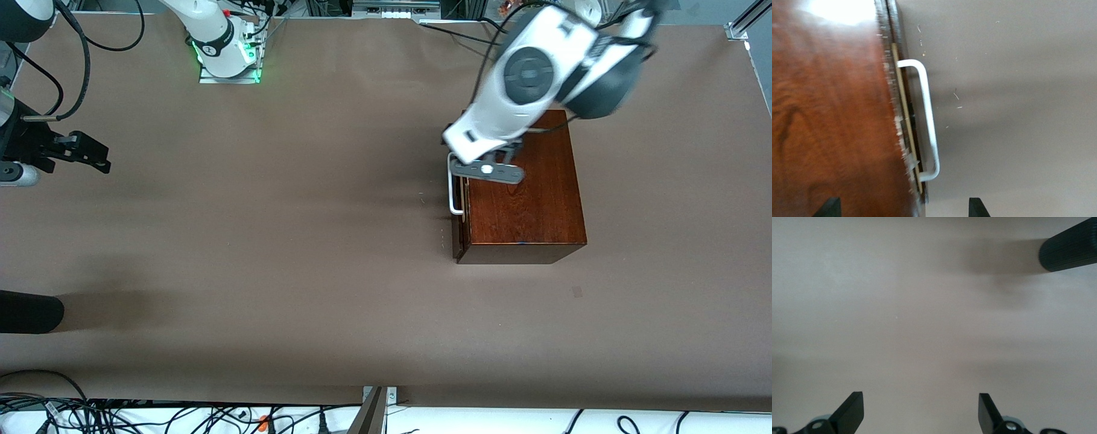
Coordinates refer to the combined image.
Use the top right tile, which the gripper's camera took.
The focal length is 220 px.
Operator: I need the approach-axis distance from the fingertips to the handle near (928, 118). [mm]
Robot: 131 mm.
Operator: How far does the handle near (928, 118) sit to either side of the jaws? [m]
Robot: It's 0.022 m to the right.
